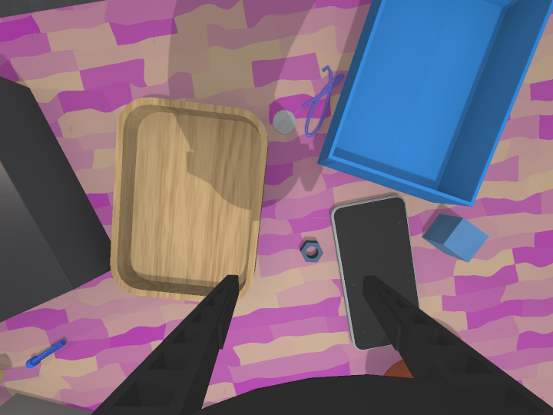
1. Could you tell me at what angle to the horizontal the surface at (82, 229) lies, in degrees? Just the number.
90
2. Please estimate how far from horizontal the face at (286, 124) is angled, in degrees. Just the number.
0
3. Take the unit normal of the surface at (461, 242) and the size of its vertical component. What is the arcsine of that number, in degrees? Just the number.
90
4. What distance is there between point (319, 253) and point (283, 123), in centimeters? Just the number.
12.9
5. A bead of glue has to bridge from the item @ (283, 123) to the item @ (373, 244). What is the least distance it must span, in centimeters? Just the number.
8.4
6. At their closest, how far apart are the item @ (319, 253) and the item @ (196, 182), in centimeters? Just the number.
4.2
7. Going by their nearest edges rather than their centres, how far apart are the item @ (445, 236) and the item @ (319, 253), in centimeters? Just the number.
10.2
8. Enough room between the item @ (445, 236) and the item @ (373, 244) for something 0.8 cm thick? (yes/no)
Yes.
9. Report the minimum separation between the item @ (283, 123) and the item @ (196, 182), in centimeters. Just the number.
0.9
